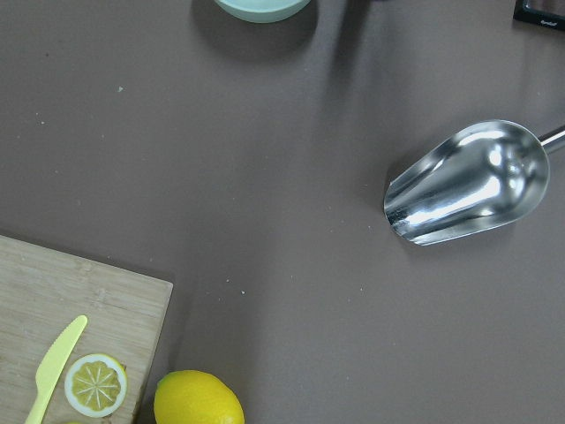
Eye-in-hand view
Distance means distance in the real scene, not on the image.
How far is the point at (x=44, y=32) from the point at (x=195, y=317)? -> about 34.7 centimeters
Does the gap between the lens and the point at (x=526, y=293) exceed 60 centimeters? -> no
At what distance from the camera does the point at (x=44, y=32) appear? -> about 44.0 centimeters
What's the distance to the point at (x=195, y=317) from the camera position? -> about 40.9 centimeters
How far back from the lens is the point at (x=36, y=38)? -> about 44.0 centimeters
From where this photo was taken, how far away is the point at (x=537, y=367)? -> about 39.8 centimeters
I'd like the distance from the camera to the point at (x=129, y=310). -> about 39.5 centimeters
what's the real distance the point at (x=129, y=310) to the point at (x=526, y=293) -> about 39.1 centimeters
